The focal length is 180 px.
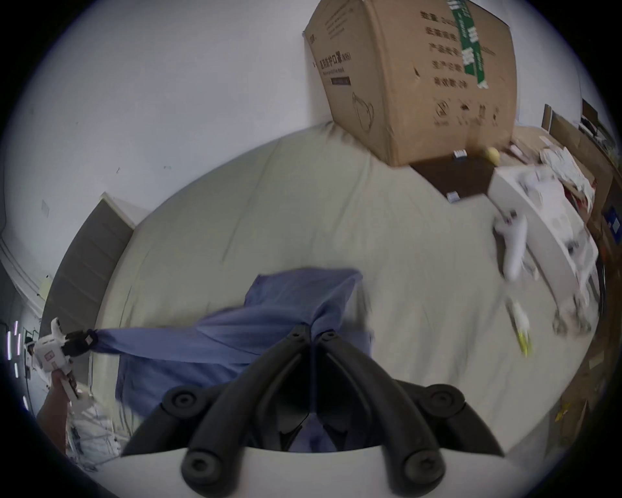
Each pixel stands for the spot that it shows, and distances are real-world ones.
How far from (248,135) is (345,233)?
800 mm

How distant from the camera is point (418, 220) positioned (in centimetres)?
27.8

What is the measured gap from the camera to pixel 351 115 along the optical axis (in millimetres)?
501

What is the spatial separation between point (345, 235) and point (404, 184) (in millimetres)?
185

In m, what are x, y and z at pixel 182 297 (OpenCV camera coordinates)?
(-0.279, 0.105, 0.327)

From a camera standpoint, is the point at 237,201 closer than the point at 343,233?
No

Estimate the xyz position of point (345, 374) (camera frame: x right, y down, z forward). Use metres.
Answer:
(0.014, 0.049, 0.061)

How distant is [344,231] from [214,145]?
2.861ft

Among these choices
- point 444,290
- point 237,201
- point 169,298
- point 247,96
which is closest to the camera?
point 444,290

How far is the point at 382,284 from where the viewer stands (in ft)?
0.769

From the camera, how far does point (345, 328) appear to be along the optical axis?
21.4 cm

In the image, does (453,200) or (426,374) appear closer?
(426,374)

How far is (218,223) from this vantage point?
1.479 feet

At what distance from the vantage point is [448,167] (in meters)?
0.339

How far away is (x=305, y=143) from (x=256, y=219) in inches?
16.64

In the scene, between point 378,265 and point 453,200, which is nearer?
point 378,265

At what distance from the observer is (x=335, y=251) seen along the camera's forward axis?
0.946 ft

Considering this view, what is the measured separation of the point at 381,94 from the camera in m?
0.271

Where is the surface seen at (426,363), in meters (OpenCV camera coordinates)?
(0.133, 0.131, 0.157)

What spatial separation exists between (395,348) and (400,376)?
1.39 inches

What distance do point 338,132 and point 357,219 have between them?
1.713 feet

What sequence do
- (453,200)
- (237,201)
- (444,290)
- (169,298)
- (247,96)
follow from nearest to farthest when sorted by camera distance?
1. (444,290)
2. (453,200)
3. (169,298)
4. (237,201)
5. (247,96)

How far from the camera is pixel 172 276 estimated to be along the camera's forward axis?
38.5 centimetres
